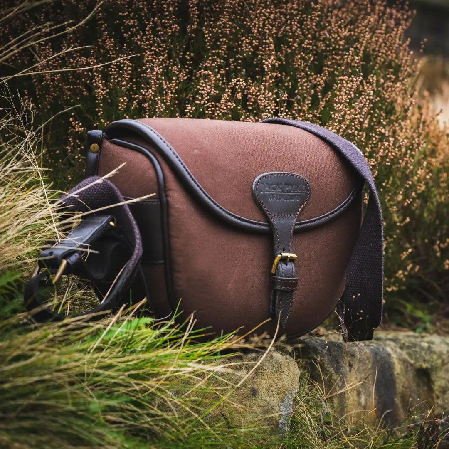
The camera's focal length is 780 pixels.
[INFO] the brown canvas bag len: 29.8 cm
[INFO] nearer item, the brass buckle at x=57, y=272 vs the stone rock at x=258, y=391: the brass buckle
